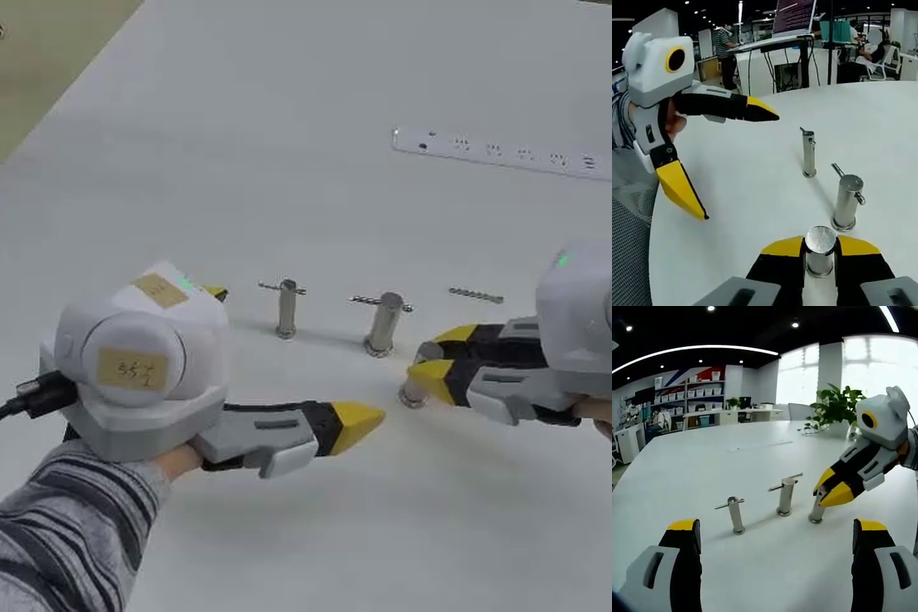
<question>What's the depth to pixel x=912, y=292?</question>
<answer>3.0 centimeters</answer>
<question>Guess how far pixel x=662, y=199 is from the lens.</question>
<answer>24.3 centimeters</answer>
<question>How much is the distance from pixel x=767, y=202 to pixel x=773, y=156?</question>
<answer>8.9 centimeters</answer>
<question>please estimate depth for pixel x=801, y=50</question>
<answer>68.4 centimeters</answer>
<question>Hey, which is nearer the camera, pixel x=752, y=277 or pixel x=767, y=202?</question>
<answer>Pixel x=752, y=277</answer>
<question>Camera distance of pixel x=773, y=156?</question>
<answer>27.5 centimeters</answer>
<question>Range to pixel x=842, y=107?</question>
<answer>38.0 centimeters</answer>
